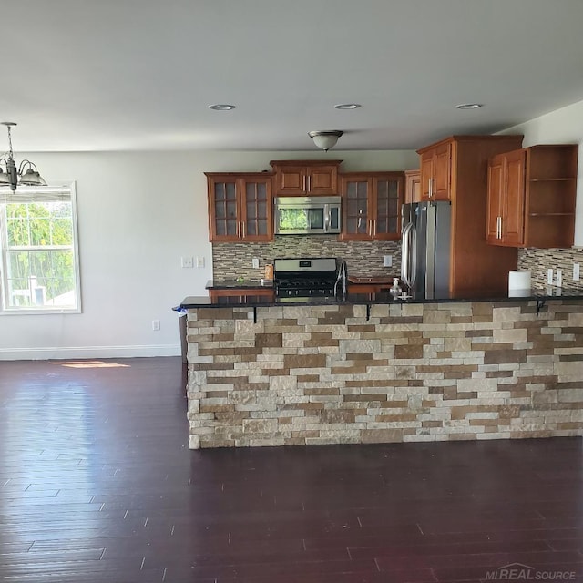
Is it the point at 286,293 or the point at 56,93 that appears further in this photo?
the point at 286,293

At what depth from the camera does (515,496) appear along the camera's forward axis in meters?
3.05

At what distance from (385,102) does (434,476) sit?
8.08 ft

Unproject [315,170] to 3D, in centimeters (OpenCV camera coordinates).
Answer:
(27, -136, 627)

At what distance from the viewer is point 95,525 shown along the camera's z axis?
281 cm

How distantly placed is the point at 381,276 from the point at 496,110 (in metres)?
2.78

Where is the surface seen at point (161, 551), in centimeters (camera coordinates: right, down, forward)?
(-60, 120, 257)

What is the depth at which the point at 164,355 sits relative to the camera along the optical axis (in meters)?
6.56

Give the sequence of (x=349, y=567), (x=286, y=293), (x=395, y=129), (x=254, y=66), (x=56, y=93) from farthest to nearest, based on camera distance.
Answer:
(x=286, y=293) → (x=395, y=129) → (x=56, y=93) → (x=254, y=66) → (x=349, y=567)

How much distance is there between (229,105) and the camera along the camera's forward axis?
3.82 m

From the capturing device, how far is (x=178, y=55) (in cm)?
268

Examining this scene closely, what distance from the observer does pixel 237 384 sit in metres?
3.79

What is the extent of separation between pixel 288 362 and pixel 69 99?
7.36 feet

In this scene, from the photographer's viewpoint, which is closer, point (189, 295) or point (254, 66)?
point (254, 66)

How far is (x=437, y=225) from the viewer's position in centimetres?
500

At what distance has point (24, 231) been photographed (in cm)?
640

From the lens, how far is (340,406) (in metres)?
3.84

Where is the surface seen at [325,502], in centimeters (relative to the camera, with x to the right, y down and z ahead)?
(19, 115, 302)

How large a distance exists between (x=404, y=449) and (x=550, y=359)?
1217 mm

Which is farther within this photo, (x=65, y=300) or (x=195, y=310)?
(x=65, y=300)

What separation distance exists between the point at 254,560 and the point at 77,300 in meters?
4.74

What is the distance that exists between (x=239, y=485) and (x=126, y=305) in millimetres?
3786

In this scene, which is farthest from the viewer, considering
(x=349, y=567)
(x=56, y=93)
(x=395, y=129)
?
(x=395, y=129)
